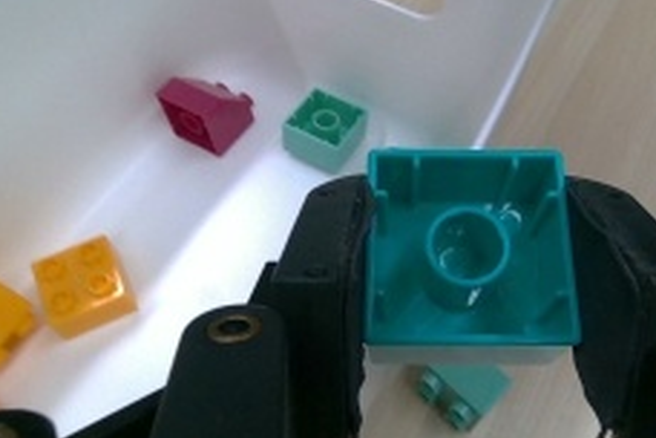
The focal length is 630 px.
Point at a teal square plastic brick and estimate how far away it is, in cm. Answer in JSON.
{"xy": [323, 125], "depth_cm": 32.0}
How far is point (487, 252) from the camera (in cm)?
8.9
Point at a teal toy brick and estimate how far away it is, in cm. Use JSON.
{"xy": [464, 390], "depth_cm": 24.3}
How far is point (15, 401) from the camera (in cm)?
25.2
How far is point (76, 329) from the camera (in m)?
0.263
